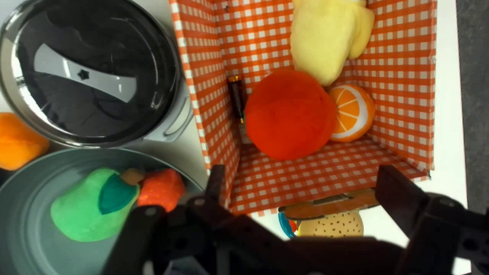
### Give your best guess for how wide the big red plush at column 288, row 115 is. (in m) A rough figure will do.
0.08 m.

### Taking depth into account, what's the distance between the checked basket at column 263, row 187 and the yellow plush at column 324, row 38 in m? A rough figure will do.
0.14 m.

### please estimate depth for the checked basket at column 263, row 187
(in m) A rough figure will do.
0.25 m.

